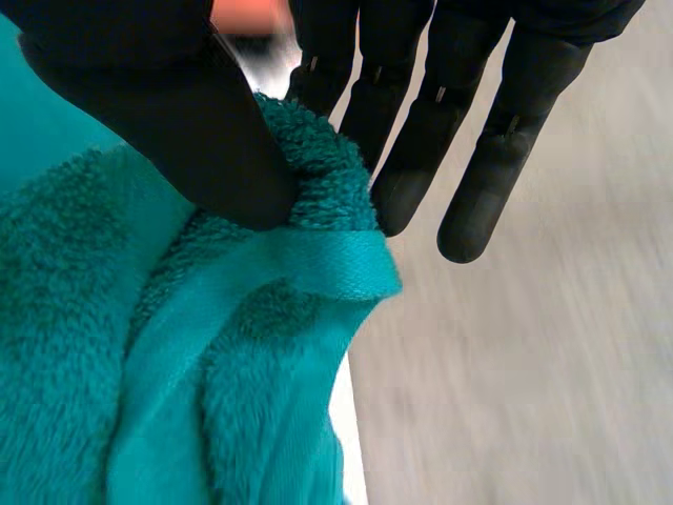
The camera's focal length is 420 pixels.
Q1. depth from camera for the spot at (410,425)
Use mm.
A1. Its depth is about 554 mm.

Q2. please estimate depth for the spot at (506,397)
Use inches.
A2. 20.4 in or so.

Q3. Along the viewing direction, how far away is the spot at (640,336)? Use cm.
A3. It's 47.8 cm away.

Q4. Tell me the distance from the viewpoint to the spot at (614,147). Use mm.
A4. Maybe 543 mm.

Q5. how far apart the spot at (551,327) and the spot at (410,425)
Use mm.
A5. That's roughly 222 mm.

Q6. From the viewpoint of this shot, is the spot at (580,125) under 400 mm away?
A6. No

